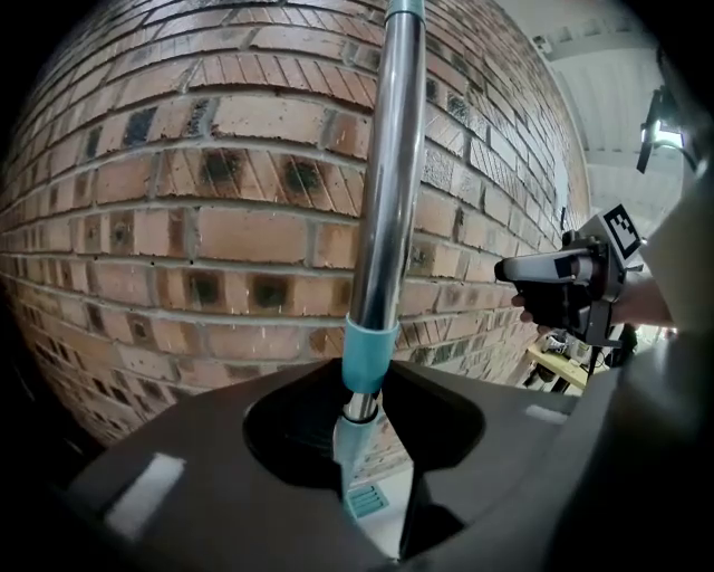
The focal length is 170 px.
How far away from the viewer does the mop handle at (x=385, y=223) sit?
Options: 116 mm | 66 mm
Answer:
66 mm
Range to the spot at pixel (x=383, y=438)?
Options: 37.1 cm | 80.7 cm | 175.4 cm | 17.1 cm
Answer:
37.1 cm
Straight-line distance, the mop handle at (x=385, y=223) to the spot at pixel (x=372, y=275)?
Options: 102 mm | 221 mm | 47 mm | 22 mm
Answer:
22 mm
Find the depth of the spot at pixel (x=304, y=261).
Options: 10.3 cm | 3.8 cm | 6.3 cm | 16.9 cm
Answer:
16.9 cm
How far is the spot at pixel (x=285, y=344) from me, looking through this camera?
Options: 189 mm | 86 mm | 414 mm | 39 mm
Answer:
189 mm
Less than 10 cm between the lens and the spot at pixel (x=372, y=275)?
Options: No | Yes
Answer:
Yes
